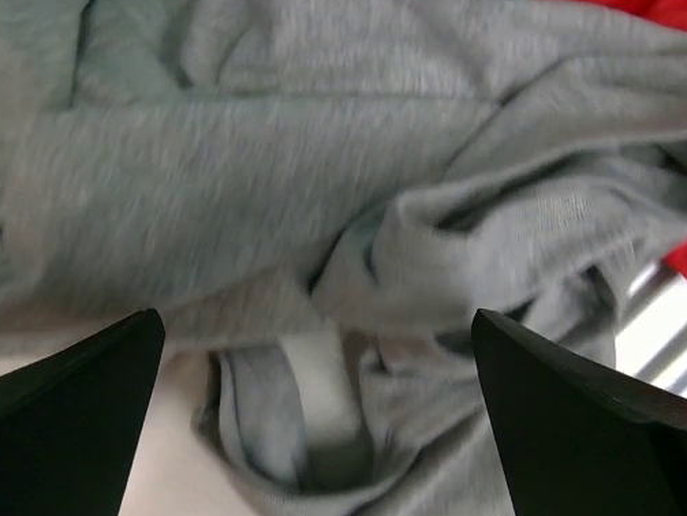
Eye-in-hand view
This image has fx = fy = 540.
Query: Taking 100 mm as the threshold, is point (86, 34) beyond it from the camera? Yes or no?
Result: yes
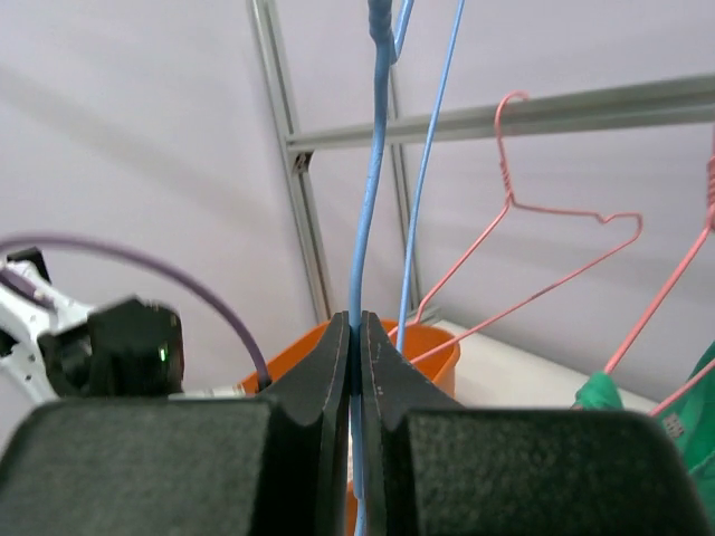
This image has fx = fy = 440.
Query: Taking 400 mm as the threshold, is point (164, 132) beyond it from the camera? Yes or no?
Result: yes
